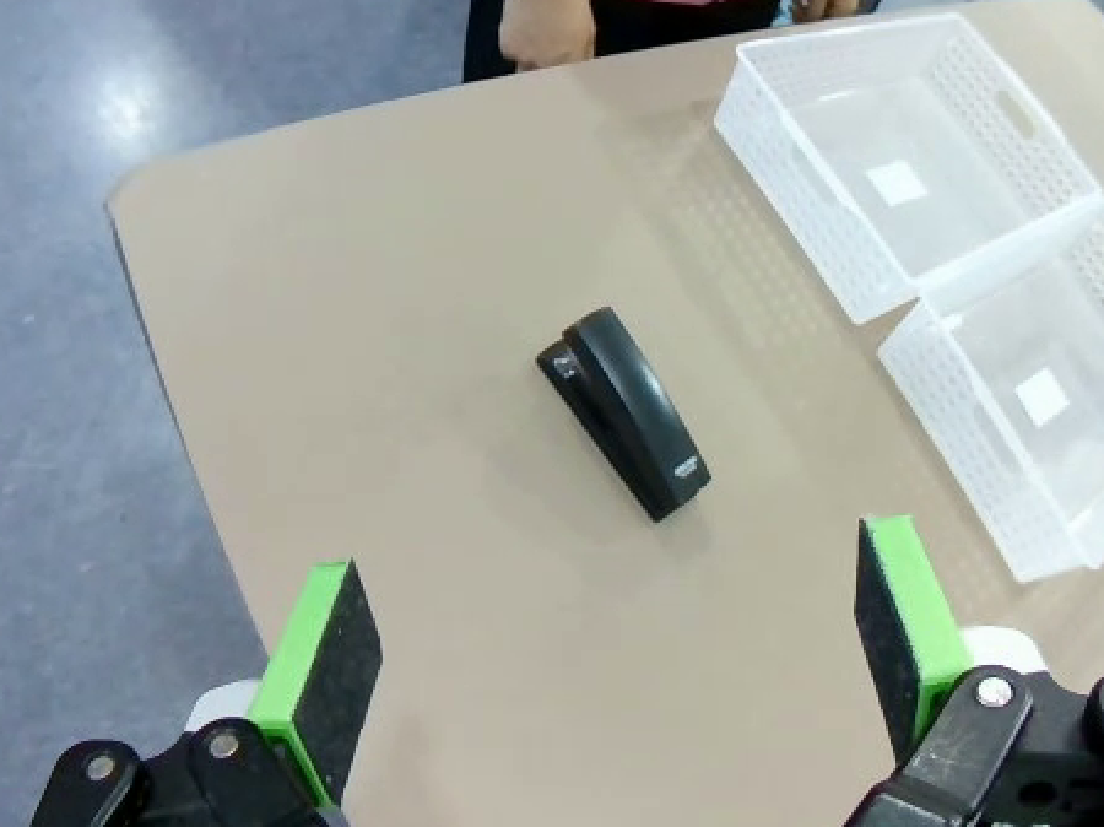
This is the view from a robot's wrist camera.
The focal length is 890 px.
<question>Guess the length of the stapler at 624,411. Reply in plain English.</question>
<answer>Probably 4 inches.</answer>
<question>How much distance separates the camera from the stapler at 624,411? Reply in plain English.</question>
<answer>18 inches.</answer>
